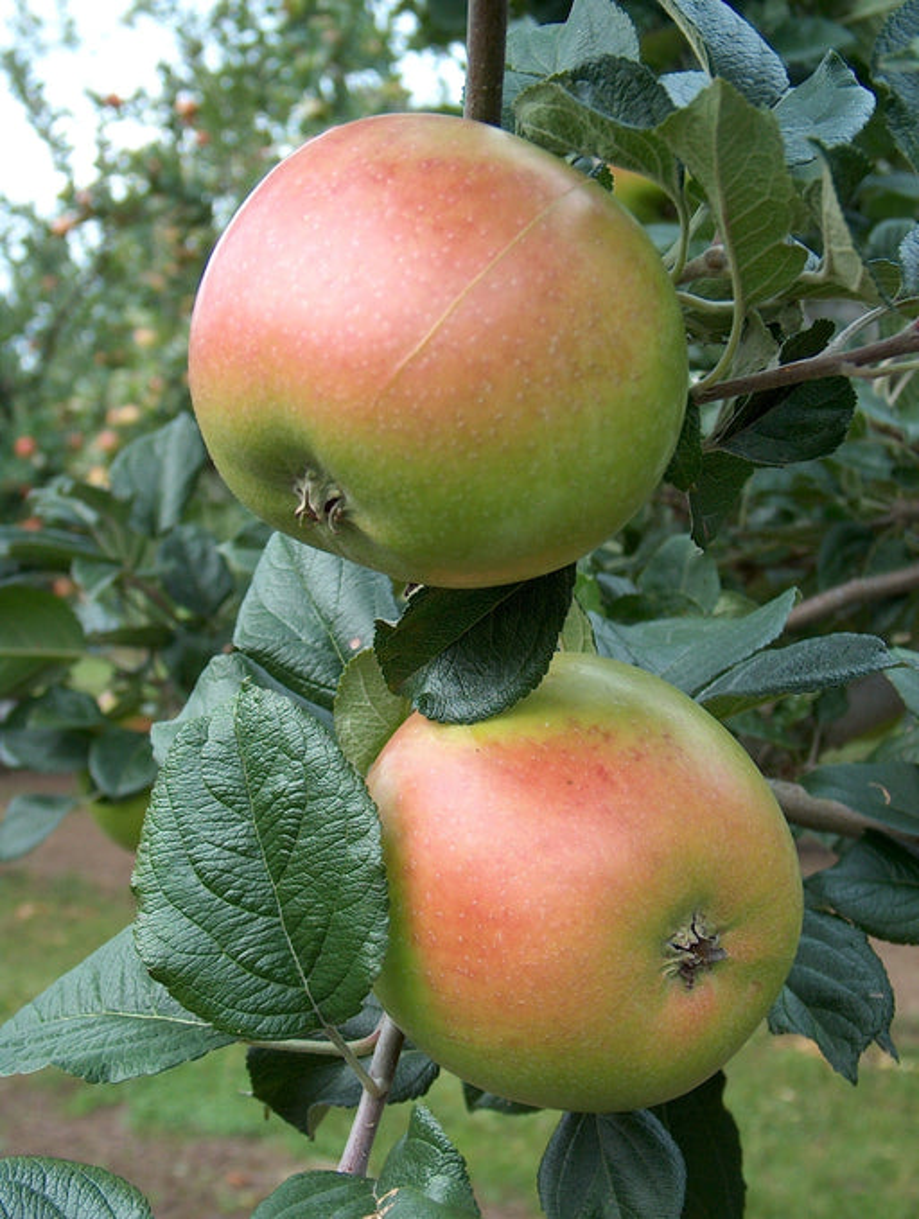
depth reading for the apple calyx at (x=693, y=950) = 32.9 cm
depth to the green leaf at (x=261, y=873) = 33.9 cm
point-to-point distance the lower apple at (x=584, y=891)–the green leaf at (x=261, y=873) = 5.9 cm
the apple at (x=437, y=354) camera depth = 28.9 cm
range to the spot at (x=559, y=279) = 29.4 cm
measured depth of the lower apple at (x=584, y=891) = 32.1 cm
lens-to-spot at (x=253, y=275) distance = 30.2 cm
camera-to-spot at (x=553, y=719) distance = 34.0 cm
